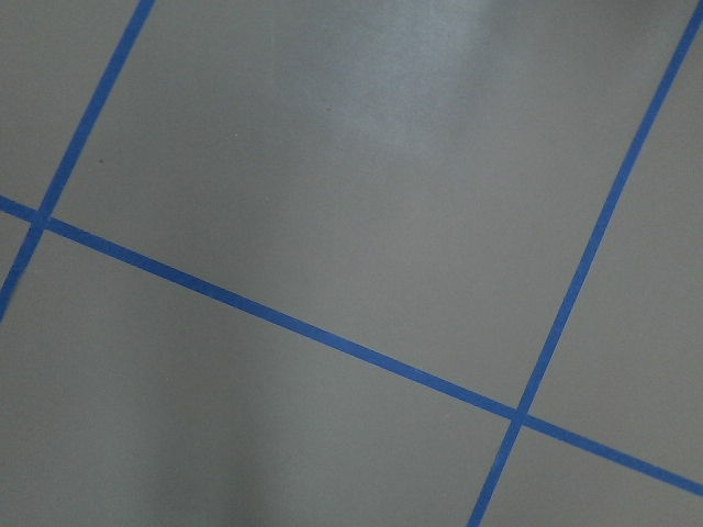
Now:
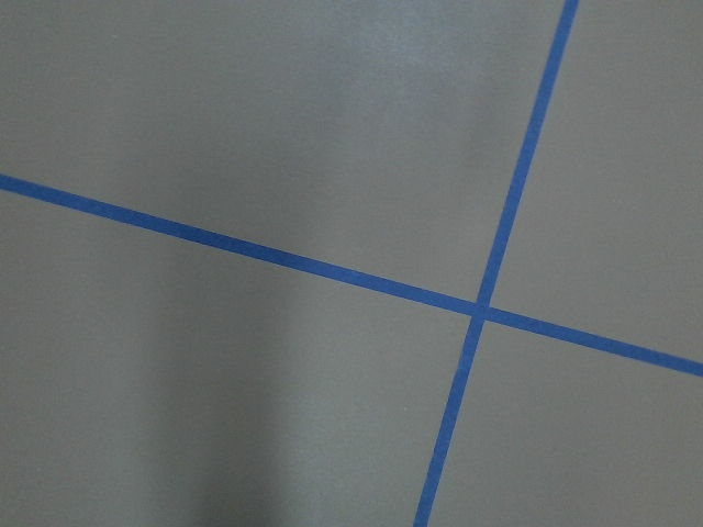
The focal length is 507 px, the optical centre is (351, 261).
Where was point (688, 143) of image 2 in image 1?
out of view
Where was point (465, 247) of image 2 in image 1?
[514, 361]
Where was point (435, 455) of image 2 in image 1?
out of view
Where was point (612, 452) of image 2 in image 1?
out of view
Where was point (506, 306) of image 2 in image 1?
[541, 417]
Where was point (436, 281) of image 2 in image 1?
[486, 388]
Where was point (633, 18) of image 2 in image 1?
[679, 185]
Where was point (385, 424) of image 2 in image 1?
[424, 507]
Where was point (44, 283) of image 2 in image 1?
[141, 348]
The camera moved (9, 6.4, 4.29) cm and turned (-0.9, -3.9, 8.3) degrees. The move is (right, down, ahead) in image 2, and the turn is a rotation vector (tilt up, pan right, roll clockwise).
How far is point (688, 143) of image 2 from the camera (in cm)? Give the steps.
Match in image 1: out of view, so can't triangulate
Depth by eye ≈ 37.1 cm
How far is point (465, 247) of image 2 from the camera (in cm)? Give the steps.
Match in image 1: (514, 361)
Lens distortion: small
With the camera's turn undone = (514, 361) rotated by (0.9, 3.9, -8.3) degrees = (565, 328)
Shift in x = 565 - 465 = 100 px
Pixels from centre = 565 - 351 = 214 px
Depth = (focal length * move right - pixels from centre * move ahead) / shift = (507 * 9 - 214 * 4.29) / 100 = (4563 - 918.06) / 100 = 3644.94 / 100 = 36.4 cm
